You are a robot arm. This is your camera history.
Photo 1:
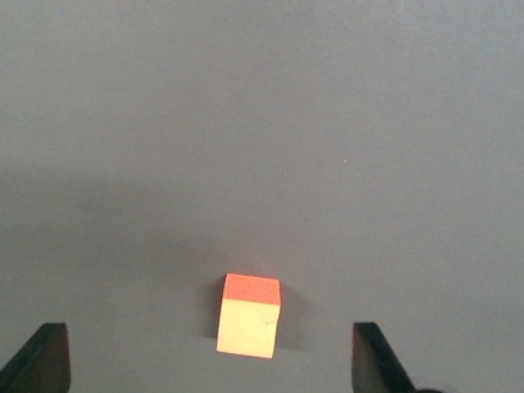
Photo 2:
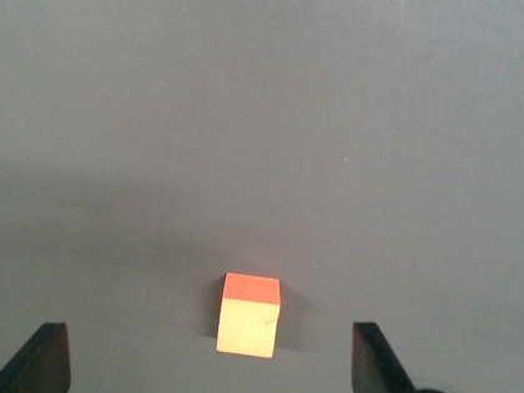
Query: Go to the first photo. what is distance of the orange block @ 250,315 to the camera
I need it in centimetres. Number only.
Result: 49.8
